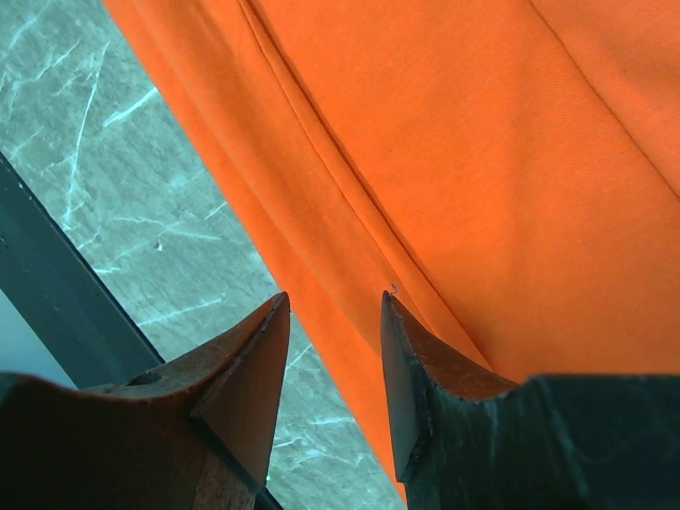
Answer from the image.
Which would the camera see as farther away: the spot at pixel [278, 321] or the spot at pixel [29, 248]?
Answer:
spot at pixel [29, 248]
Using depth, how far is the spot at pixel [278, 321] from the spot at pixel [486, 378]? Report lengths in centimeters. Roughly is fine. Number only.
Answer:
7
Which is at less depth: the spot at pixel [486, 378] or the spot at pixel [492, 272]?
Answer:
spot at pixel [486, 378]
